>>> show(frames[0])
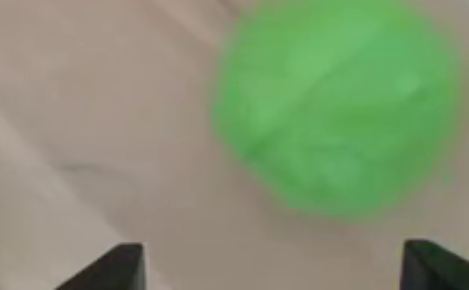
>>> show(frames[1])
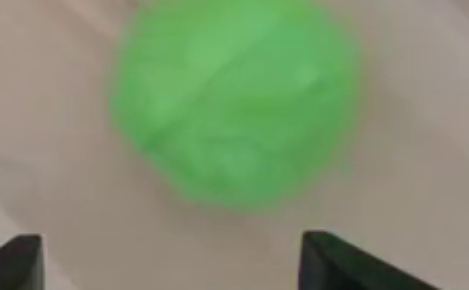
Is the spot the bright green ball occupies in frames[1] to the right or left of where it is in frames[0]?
left

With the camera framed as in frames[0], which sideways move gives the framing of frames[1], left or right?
right

